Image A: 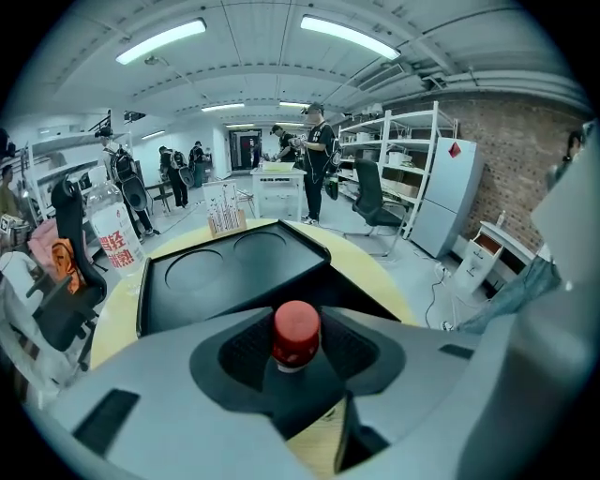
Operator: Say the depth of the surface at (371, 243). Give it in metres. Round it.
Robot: 1.8 meters
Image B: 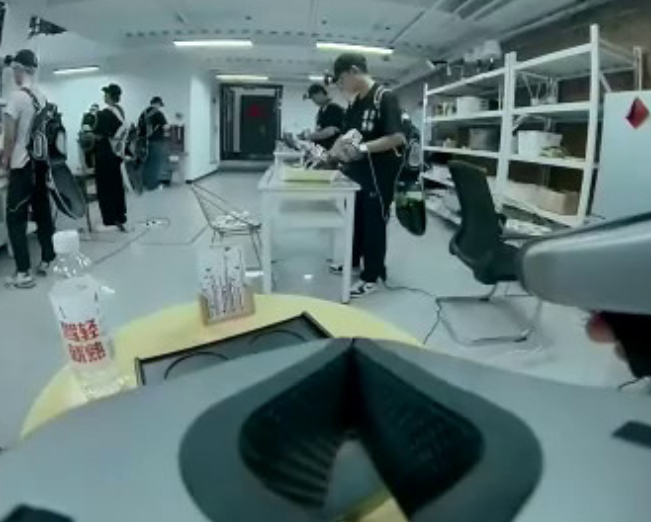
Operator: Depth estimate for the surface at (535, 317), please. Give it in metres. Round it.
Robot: 1.5 meters
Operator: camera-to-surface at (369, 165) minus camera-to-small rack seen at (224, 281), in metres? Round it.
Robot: 1.3 meters
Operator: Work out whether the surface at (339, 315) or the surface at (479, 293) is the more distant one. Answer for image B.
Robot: the surface at (479, 293)
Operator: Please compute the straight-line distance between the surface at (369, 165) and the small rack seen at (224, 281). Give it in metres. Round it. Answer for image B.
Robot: 1.5 meters
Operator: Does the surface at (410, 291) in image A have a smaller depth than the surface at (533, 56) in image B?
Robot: yes
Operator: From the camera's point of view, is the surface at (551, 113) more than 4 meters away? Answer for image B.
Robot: no
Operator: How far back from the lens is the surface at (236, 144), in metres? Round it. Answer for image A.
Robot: 4.8 meters
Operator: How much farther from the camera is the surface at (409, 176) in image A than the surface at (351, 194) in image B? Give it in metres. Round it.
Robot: 0.5 meters
